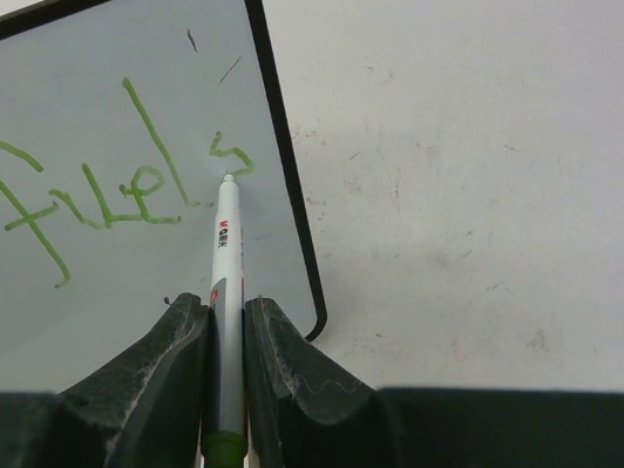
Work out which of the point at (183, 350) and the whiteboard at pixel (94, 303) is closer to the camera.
It looks like the point at (183, 350) is nearer.
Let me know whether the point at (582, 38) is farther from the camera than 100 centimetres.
nope
